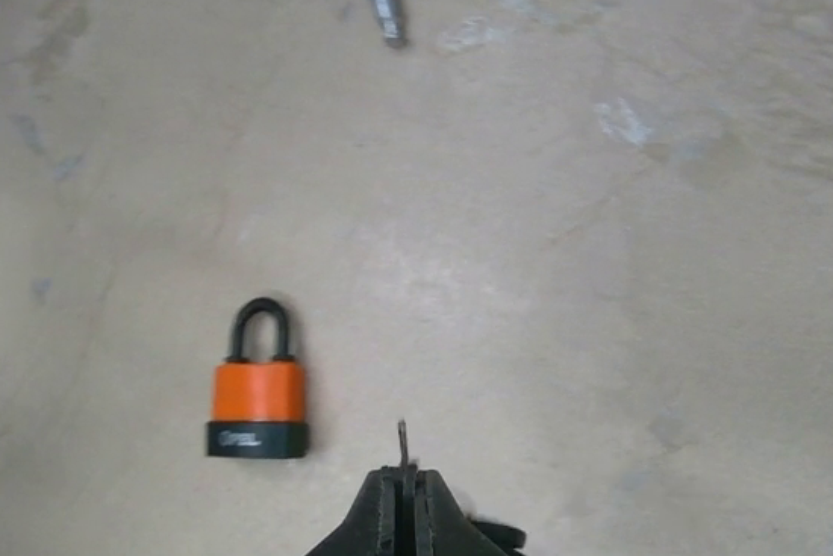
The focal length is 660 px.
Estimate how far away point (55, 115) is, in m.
0.376
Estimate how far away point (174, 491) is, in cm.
33.0
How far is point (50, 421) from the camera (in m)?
0.369
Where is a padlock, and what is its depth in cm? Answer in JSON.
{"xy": [259, 429], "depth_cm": 28.1}
